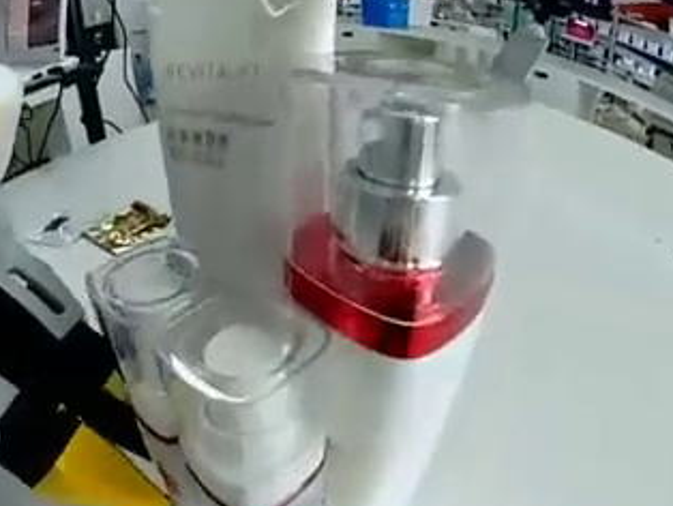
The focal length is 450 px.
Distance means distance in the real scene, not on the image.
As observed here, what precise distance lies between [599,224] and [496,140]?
0.769 ft

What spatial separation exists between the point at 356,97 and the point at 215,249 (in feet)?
0.189

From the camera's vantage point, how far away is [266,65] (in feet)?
0.291

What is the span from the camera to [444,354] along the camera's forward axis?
8.3 centimetres

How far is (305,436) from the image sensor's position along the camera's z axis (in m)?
0.084

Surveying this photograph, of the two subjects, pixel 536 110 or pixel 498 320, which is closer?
pixel 498 320

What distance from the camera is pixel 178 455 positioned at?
0.319 feet

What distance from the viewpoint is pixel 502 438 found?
19.9cm

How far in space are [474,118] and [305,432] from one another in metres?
0.722

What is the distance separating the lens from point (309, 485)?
0.305 feet

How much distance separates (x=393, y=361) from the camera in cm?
7.9

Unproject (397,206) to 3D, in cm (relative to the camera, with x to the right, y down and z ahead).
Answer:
(1.0, -0.8, 7.6)

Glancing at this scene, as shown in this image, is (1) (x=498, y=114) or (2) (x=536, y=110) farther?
(2) (x=536, y=110)

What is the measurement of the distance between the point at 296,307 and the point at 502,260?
0.932 ft

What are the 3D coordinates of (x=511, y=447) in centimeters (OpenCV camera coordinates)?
(8.9, 8.9, 19.4)

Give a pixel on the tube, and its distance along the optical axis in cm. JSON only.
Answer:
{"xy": [228, 71], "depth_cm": 9.4}

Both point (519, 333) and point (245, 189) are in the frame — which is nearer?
point (245, 189)

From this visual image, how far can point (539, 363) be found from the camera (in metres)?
0.245

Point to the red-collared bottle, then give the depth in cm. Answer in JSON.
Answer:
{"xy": [389, 296], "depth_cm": 7.8}
